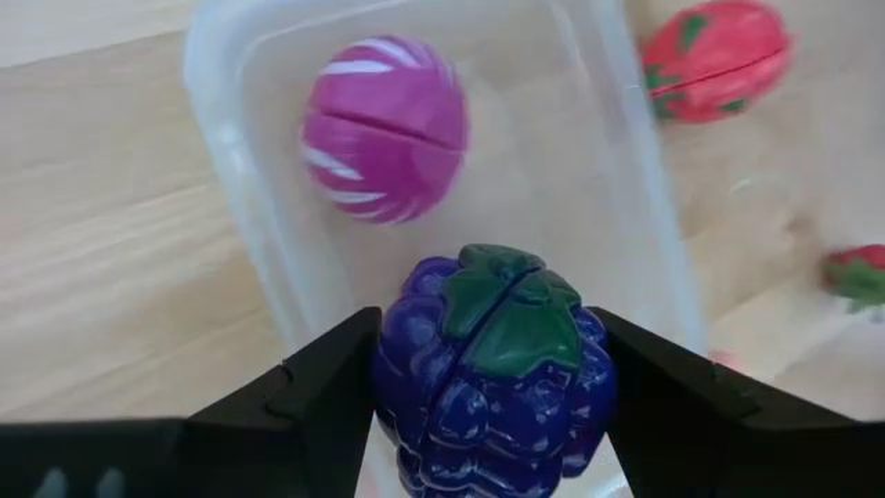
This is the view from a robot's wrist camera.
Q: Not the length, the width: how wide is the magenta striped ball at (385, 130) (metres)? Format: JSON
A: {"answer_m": 0.047}
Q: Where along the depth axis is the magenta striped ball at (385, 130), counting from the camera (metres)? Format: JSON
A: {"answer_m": 0.119}
